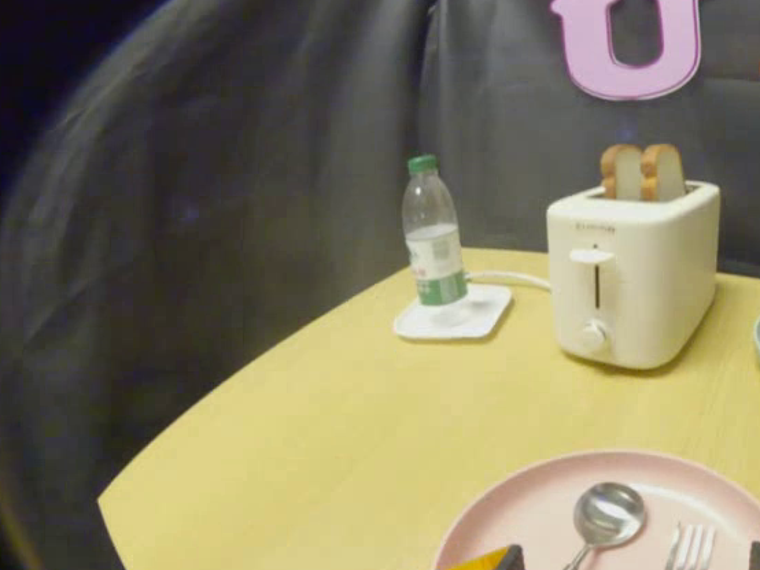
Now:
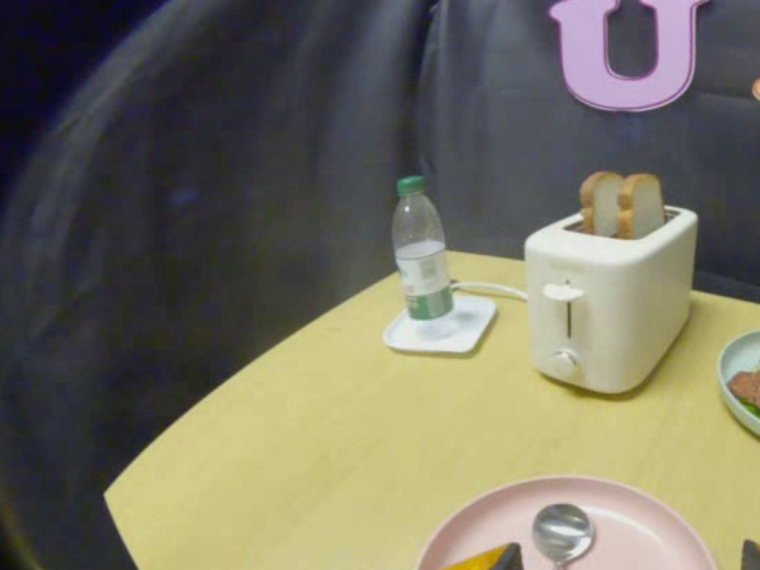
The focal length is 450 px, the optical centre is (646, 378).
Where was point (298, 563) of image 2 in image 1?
[299, 563]
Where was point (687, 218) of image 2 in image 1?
[709, 190]
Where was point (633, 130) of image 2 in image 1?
[641, 120]
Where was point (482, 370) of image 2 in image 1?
[500, 355]
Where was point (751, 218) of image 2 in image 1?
out of view
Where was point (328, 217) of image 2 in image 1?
[332, 218]
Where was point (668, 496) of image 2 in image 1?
[719, 471]
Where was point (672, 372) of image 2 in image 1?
[705, 347]
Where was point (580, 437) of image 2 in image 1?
[615, 415]
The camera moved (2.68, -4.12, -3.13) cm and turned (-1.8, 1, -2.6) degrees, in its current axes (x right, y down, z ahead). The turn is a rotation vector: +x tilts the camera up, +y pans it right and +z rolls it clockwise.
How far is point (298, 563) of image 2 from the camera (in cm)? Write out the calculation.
Match in image 1: (299, 563)
Lens distortion: too large to triangulate
Depth ≈ 25.4 cm
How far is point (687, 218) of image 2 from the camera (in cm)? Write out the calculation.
Match in image 1: (709, 190)
Lens distortion: too large to triangulate
Depth ≈ 48.0 cm
